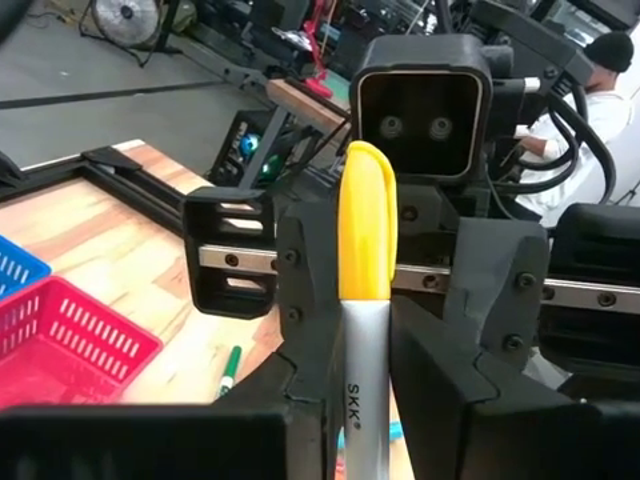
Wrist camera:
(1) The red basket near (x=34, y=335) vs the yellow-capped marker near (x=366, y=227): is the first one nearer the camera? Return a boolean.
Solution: false
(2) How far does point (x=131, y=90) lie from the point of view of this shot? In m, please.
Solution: ~3.223 meters
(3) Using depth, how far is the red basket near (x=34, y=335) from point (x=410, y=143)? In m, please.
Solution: ~0.363 meters
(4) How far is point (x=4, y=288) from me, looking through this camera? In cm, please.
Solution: ~37.5 centimeters
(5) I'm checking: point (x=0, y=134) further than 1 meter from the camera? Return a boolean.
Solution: true
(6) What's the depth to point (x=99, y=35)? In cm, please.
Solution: ~369.7 centimeters
